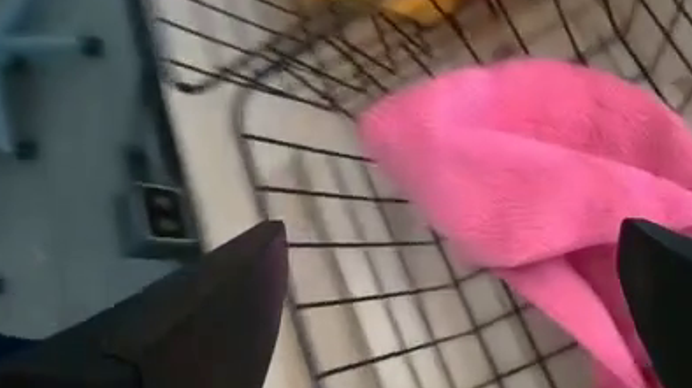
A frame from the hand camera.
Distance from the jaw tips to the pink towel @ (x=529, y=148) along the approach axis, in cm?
16.0 centimeters.
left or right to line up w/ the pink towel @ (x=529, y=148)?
Right.
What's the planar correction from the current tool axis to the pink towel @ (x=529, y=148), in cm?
Right: 5.1 centimeters and down: 4.0 centimeters.
